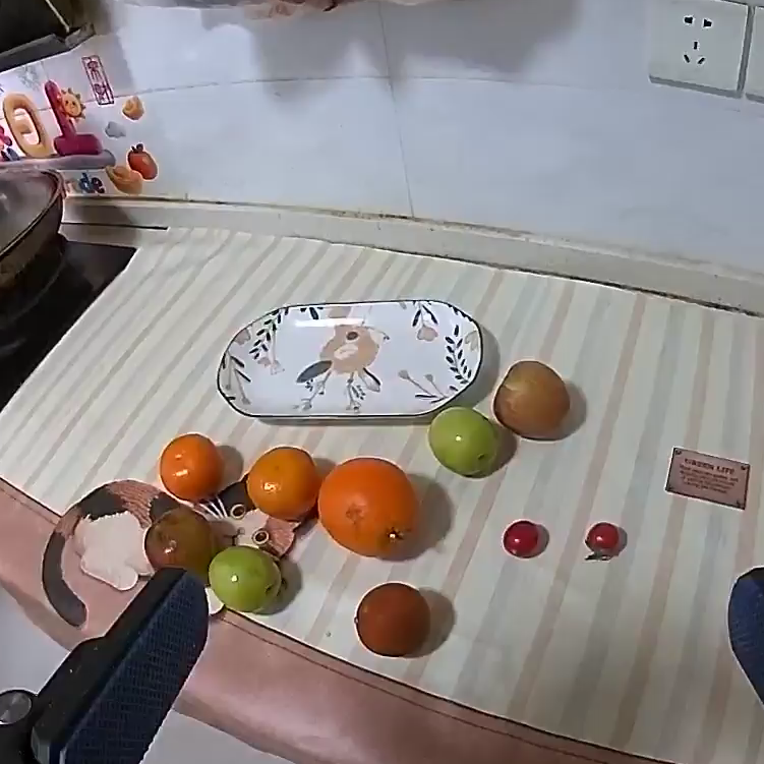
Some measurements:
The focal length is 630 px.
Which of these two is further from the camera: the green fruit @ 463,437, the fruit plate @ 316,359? I'd go with the fruit plate.
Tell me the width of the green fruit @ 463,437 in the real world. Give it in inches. 2.3 inches, roughly.
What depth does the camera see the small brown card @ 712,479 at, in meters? Maybe 0.526 meters.
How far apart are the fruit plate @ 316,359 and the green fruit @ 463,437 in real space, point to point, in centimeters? The distance is about 21.4 centimeters.
